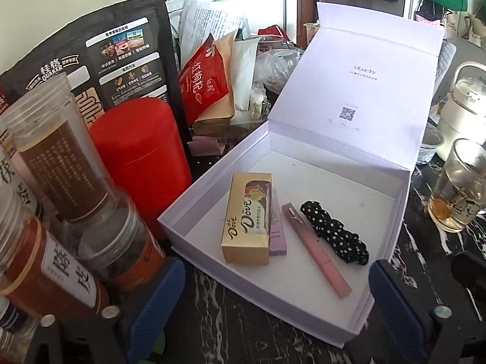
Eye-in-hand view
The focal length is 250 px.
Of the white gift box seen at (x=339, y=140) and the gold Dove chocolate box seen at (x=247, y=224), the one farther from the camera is the white gift box.
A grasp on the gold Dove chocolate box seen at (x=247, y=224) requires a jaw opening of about 1.7 in.
